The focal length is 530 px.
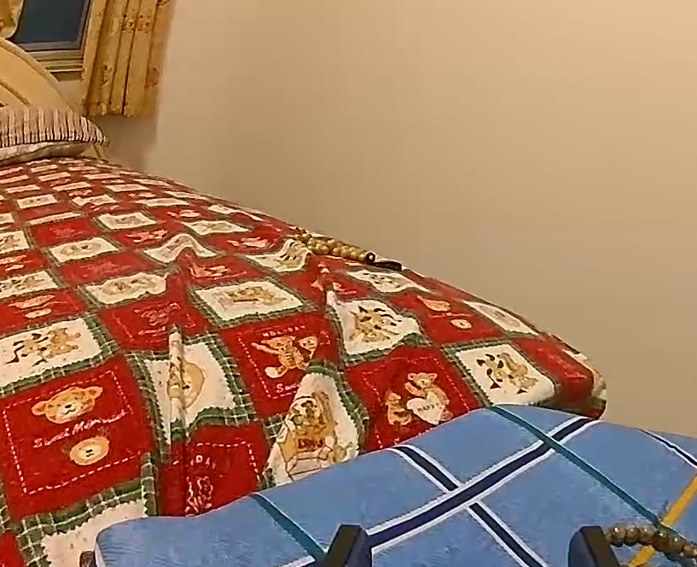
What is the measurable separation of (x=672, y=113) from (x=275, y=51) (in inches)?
58.36

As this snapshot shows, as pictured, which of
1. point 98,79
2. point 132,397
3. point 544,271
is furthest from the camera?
point 98,79

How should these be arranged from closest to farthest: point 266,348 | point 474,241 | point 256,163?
point 266,348 < point 474,241 < point 256,163

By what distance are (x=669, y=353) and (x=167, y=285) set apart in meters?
1.185

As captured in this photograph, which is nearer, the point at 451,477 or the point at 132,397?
the point at 451,477

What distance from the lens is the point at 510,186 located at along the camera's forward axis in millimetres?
1380

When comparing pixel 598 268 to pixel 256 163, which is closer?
pixel 598 268

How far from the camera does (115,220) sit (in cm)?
68.8

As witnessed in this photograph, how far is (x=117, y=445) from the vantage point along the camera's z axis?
23.5 centimetres

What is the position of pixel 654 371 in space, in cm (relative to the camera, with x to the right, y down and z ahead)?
(76.6, 19.8, 114.9)

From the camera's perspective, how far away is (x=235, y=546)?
0.161m

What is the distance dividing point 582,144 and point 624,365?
587 mm

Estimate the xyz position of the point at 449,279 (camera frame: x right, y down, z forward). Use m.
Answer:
(0.298, -0.013, 1.553)

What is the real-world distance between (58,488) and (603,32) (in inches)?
56.03

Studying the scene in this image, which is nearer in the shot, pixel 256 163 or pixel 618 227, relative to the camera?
pixel 618 227

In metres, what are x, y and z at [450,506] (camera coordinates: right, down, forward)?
(0.042, 0.094, 0.206)

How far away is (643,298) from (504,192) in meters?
0.474

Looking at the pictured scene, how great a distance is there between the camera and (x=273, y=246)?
0.616 meters

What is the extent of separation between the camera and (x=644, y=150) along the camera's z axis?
1115 millimetres

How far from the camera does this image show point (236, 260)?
21.39 inches

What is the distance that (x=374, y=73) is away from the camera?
165.3cm

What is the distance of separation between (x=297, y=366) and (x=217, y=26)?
2090 mm

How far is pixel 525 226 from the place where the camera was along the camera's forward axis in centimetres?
136.6
